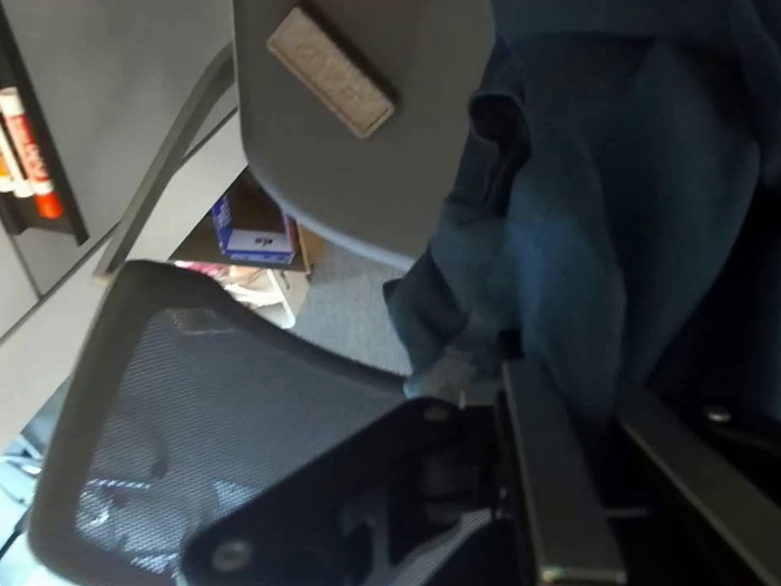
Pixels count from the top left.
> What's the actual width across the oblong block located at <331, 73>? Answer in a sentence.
The real width of the oblong block located at <331, 73> is roughly 6.0 centimetres.
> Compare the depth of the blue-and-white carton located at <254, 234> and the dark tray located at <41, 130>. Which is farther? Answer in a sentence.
Depth comparison of the blue-and-white carton located at <254, 234> and the dark tray located at <41, 130>: the farther is the blue-and-white carton.
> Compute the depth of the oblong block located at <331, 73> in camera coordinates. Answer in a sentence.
The oblong block located at <331, 73> is at a depth of 58.2 centimetres.
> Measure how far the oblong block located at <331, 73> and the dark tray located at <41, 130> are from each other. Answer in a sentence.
The real-world distance between the oblong block located at <331, 73> and the dark tray located at <41, 130> is approximately 25.5 centimetres.
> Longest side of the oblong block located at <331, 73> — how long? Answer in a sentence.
Judging from the image, the oblong block located at <331, 73> is about 12.9 centimetres long.
